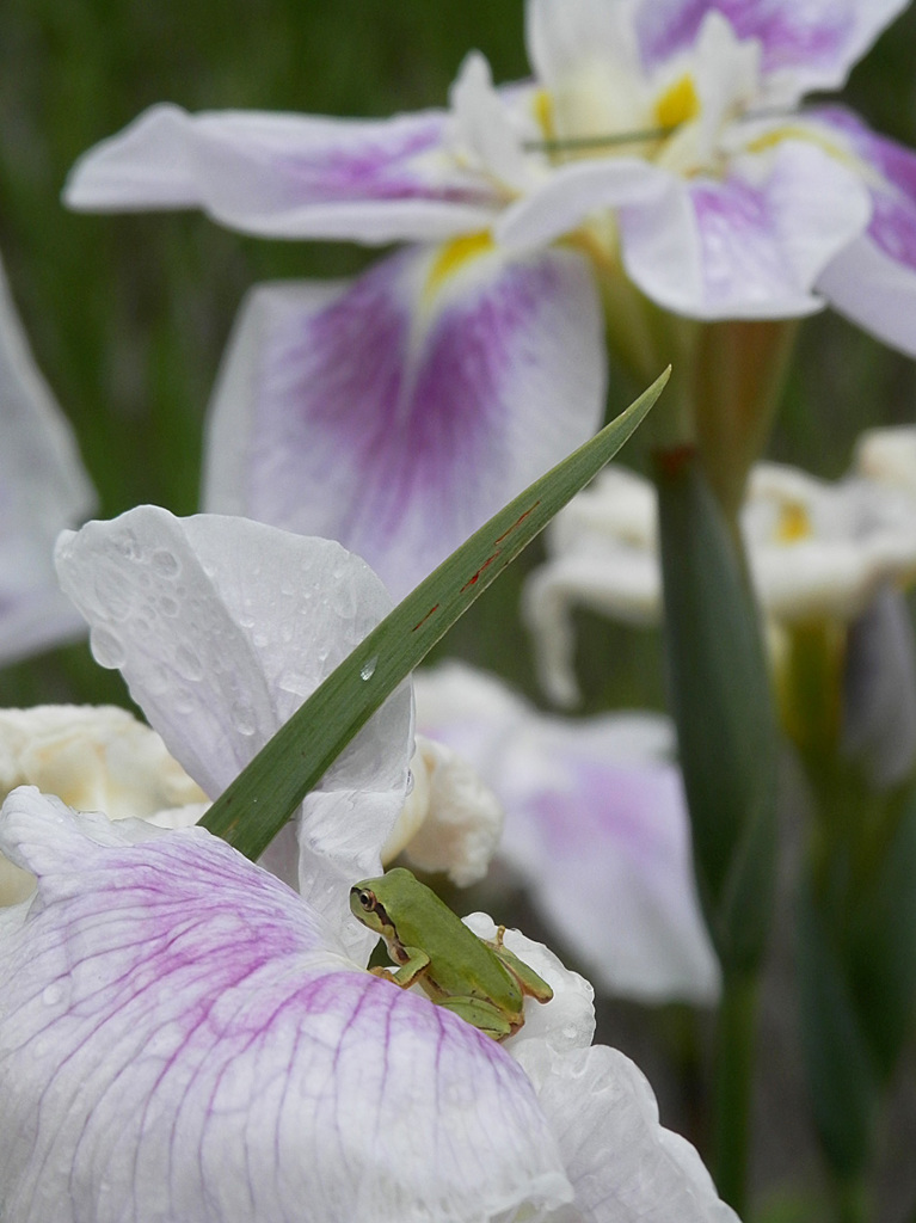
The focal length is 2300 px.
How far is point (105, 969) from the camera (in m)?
0.24
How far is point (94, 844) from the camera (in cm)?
25.6
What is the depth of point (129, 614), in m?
0.28
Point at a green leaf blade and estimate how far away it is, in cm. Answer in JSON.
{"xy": [403, 645], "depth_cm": 26.6}
